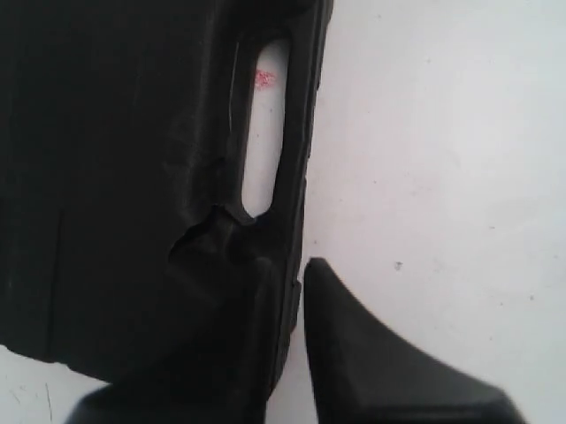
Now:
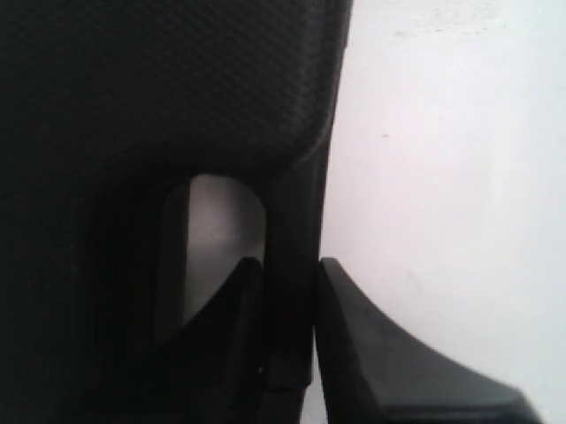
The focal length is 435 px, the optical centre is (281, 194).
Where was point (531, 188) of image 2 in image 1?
[542, 103]
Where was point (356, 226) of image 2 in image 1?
[423, 130]
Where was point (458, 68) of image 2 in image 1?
[486, 30]
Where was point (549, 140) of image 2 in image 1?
[551, 71]
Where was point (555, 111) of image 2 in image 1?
[553, 53]
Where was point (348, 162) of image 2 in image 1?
[417, 89]
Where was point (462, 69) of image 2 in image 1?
[488, 30]
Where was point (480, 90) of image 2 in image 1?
[501, 42]
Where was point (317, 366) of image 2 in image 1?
on the gripper
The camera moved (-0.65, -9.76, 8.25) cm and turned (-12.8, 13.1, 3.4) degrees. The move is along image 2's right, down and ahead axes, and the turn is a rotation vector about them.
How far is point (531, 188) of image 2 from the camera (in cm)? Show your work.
Match in image 1: (542, 103)
Lens distortion: small
Without the rotation = (542, 103) rotated by (12.8, -13.1, -3.4) degrees = (426, -3)
Parallax in y = -3 - 188 = -191 px
Pixels from centre = -3 - 194 = -197 px
Depth = (focal length * move down - pixels from centre * move ahead) / parallax = (435 * (-9.76) - (-197) * 8.25) / (-191) = (-4245.6 - (-1625.25)) / (-191) = -2620.35 / (-191) = 13.7 cm
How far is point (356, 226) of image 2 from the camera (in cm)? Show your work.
Match in image 1: (423, 130)
Lens distortion: small
Without the rotation = (423, 130) rotated by (12.8, -13.1, -3.4) degrees = (317, 25)
Parallax in y = 25 - 226 = -201 px
Pixels from centre = 25 - 194 = -169 px
Depth = (focal length * move down - pixels from centre * move ahead) / parallax = (435 * (-9.76) - (-169) * 8.25) / (-201) = (-4245.6 - (-1394.25)) / (-201) = -2851.35 / (-201) = 14.2 cm
